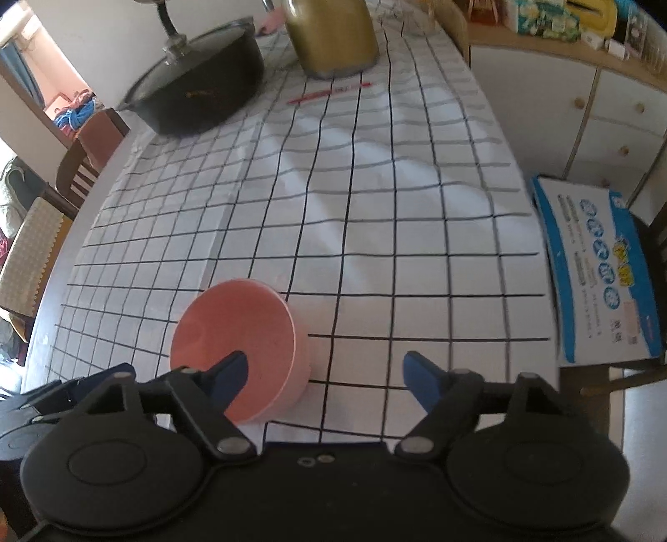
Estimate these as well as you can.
[INFO] the spot at pixel (347, 75) vs the spot at pixel (394, 321) nearer camera: the spot at pixel (394, 321)
[INFO] depth reading for the spot at pixel (191, 56): 37.1 centimeters
[INFO] distance from camera to the spot at pixel (303, 54): 41.1 centimeters
[INFO] true distance the spot at pixel (191, 56) to the spot at pixel (200, 197): 26.3 centimeters
[INFO] the spot at pixel (200, 197) observed depth: 38.0 centimeters
[INFO] viewer distance to the spot at pixel (221, 32): 39.9 centimeters
[INFO] measured depth of the spot at pixel (273, 166): 36.3 centimeters
